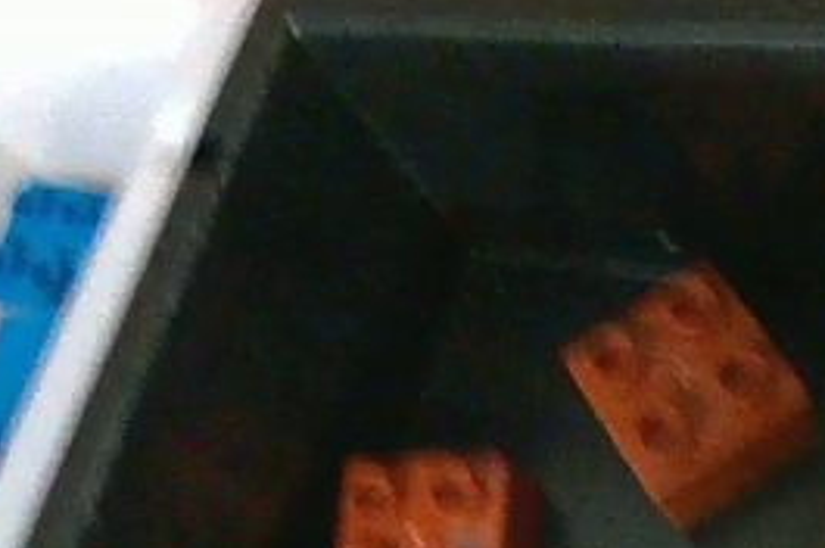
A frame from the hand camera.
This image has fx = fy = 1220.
The estimated width of the orange-brown brick seen at (689, 384) is 3 cm.
Between the orange-brown lego seen at (440, 530) and the black tray seen at (440, 175), the distance is 7 cm.
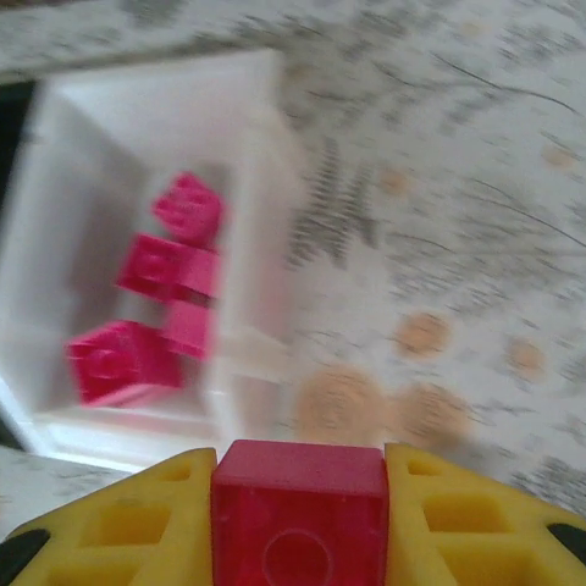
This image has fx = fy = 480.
The estimated width of the pink lego seen at (191, 206) is 4 cm.
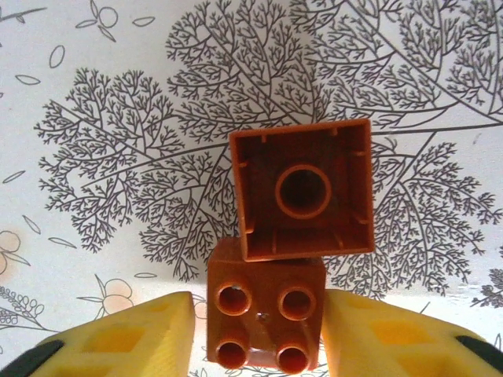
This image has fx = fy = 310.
The estimated width of the small orange-brown plastic lego brick seen at (302, 177) is 3 cm.
